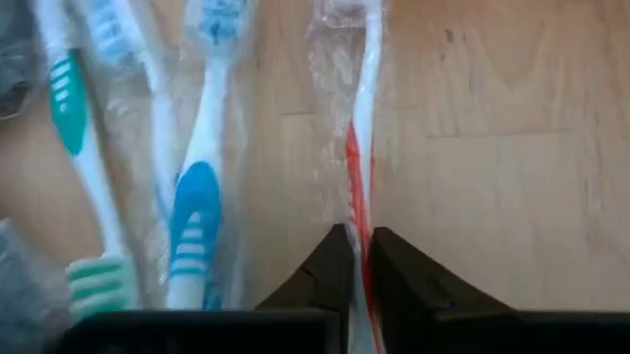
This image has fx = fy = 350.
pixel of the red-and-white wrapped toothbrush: (357,168)
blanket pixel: Can't see any blanket.
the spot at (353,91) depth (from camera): 11.3 centimeters.
